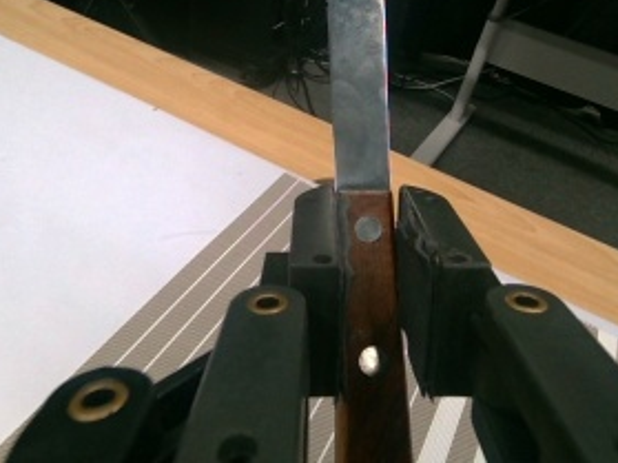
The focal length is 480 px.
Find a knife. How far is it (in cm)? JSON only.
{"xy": [373, 417], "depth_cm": 7.9}
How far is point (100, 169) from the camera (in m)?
0.314
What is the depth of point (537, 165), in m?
1.581
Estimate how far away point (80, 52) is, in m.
0.436
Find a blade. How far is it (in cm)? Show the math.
Pixel: (353, 36)
Edge pixels: (332, 61), (385, 59)
Size in pixels = sqrt((385 - 332)^2 + (61 - 59)^2) = 53 px
Actual size: about 1.2 cm
Depth = focal length * actual size / size in pixels = 480 * 1.2 / 53 = 10.9 cm
